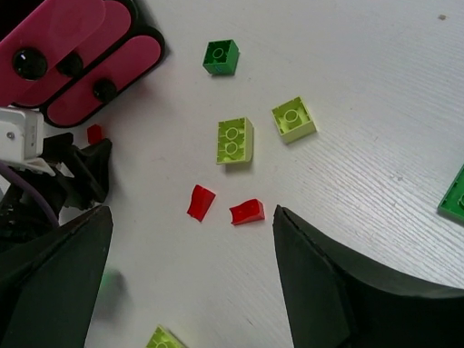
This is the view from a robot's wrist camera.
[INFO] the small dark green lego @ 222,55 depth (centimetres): 40
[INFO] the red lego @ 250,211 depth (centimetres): 34
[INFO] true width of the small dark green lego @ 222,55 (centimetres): 4
